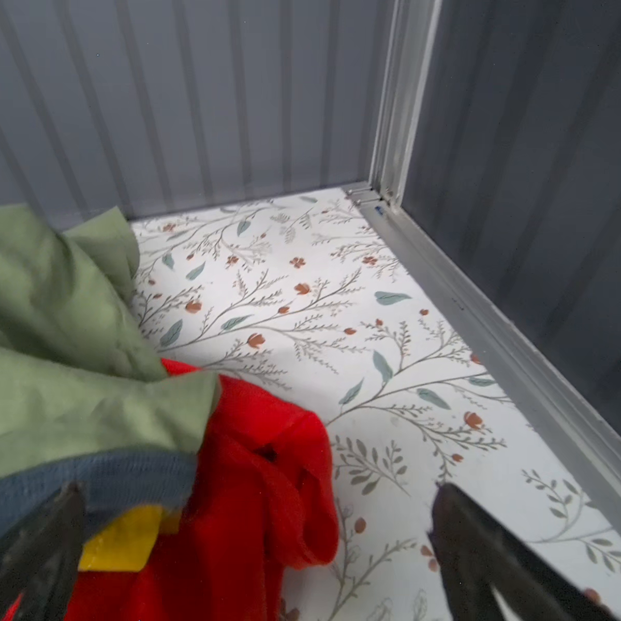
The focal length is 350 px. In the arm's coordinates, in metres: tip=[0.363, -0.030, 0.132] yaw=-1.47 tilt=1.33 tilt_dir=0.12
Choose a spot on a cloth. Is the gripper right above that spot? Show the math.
Cloth: at (259, 518)
Where the gripper would land: (267, 588)
Offset right in the image ≈ -0.004 m
Offset up in the image ≈ 0.023 m
Image right, in the arm's axes = (cos(yaw), sin(yaw)) = (cos(-1.47), sin(-1.47)) = (0.101, -0.995)
Image up, in the arm's axes = (-sin(yaw), cos(yaw)) = (0.995, 0.101)
Move = offset right × image right + offset up × image up = -0.004 × (0.101, -0.995) + 0.023 × (0.995, 0.101) = (0.022, 0.006) m
Goal = tip + move = (0.363, -0.030) + (0.022, 0.006) = (0.385, -0.024) m
Length of the move = √(0.022² + 0.006²) = 0.023 m
Lined up (within 0.02 m)? 0.023 ≥ 0.02, so no
